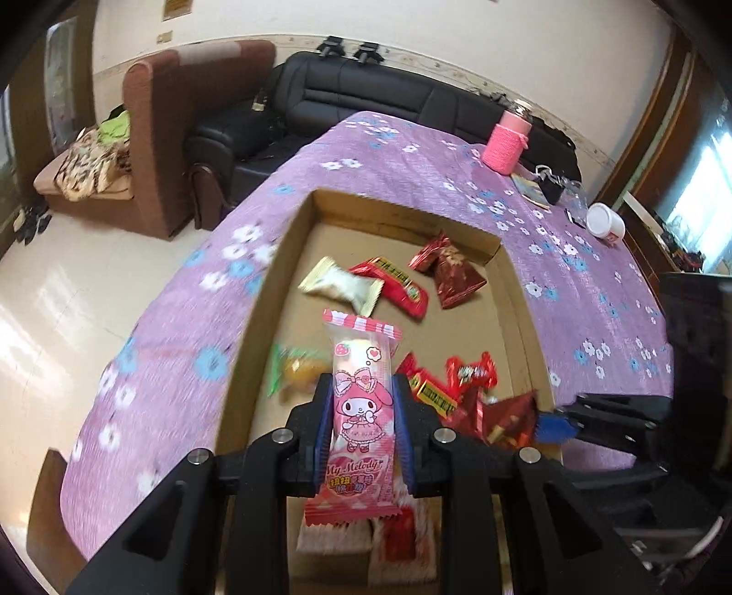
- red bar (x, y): <398, 286>
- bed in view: False.
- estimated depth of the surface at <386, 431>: 0.101 metres.
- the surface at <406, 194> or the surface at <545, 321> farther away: The surface at <406, 194>.
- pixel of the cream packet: <341, 286>
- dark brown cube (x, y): Not found.
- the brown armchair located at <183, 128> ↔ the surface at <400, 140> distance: 1.036 metres.
